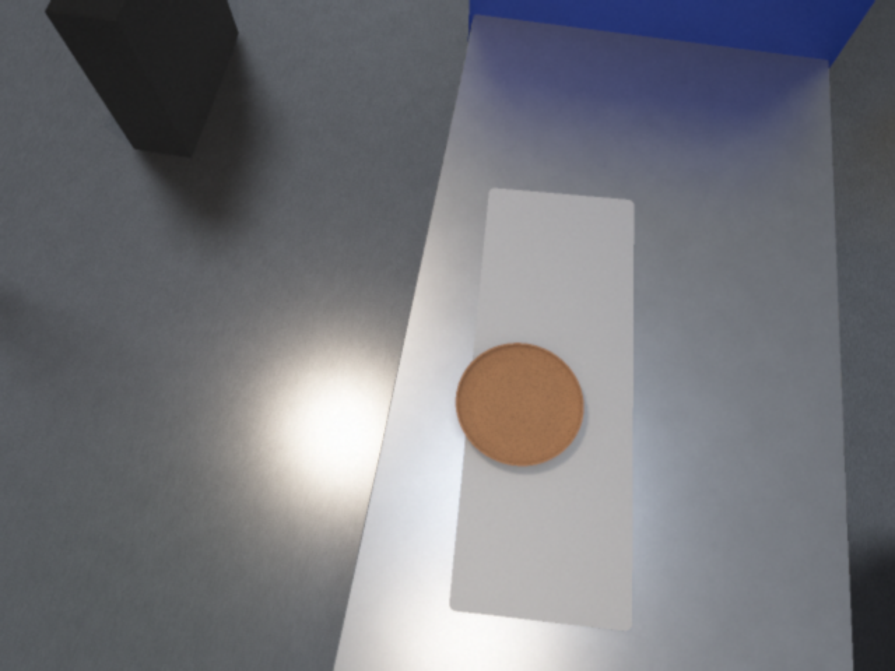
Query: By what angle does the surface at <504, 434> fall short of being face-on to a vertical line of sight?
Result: 0°
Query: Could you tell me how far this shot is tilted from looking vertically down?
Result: 23°
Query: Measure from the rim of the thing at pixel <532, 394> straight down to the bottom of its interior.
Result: 0.012 metres
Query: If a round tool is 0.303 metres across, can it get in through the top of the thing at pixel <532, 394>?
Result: no
